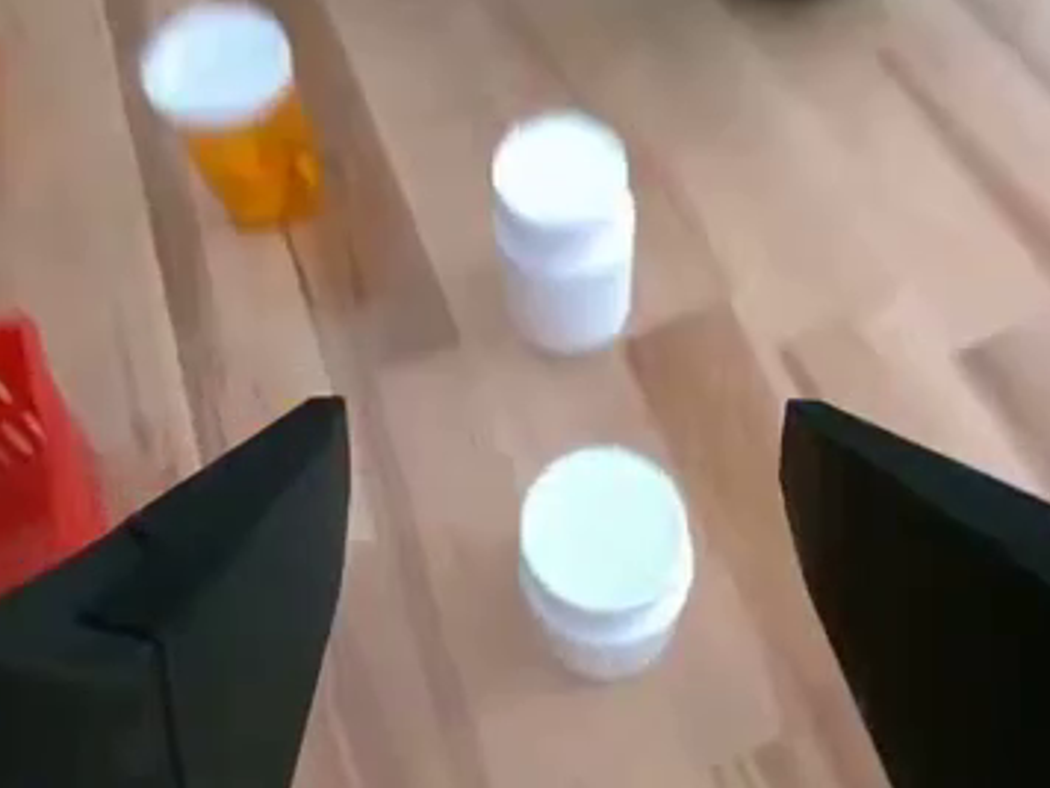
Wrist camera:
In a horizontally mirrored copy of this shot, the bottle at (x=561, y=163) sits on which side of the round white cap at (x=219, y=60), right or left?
left

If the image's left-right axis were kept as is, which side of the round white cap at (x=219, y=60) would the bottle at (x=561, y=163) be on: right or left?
right

